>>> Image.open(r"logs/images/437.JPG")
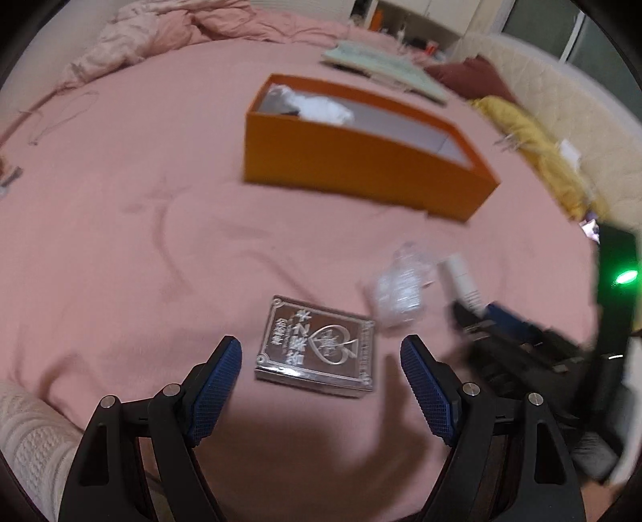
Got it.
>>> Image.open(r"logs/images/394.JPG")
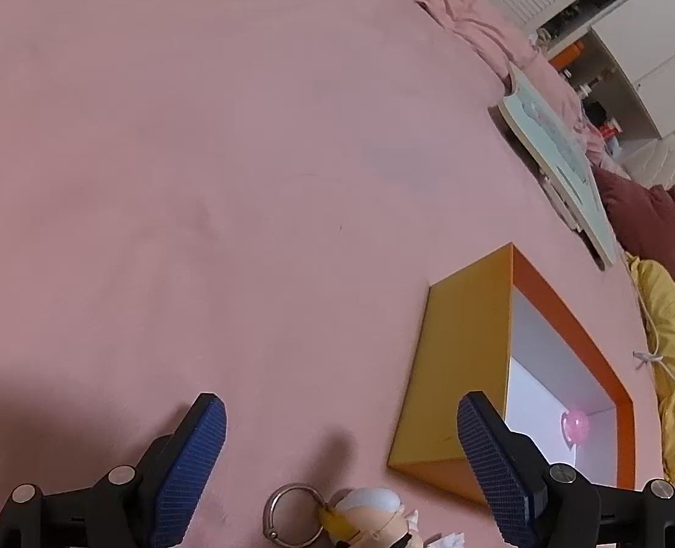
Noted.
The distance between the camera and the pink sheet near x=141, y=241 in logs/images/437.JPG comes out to 0.14 meters.
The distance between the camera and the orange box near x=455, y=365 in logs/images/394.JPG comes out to 0.18 meters.
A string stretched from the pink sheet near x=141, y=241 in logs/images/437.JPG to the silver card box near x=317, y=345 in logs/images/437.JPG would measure 0.14 meters.
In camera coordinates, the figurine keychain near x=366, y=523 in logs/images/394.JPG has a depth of 0.12 meters.
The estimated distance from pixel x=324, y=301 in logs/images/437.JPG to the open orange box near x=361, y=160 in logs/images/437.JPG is 0.11 meters.
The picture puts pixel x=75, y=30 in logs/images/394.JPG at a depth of 0.16 meters.
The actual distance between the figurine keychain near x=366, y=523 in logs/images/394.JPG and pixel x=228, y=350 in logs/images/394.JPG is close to 0.09 meters.
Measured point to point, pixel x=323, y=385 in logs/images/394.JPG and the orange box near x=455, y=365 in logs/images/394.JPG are 0.07 meters apart.
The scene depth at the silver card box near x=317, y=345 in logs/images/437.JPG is 0.11 meters.
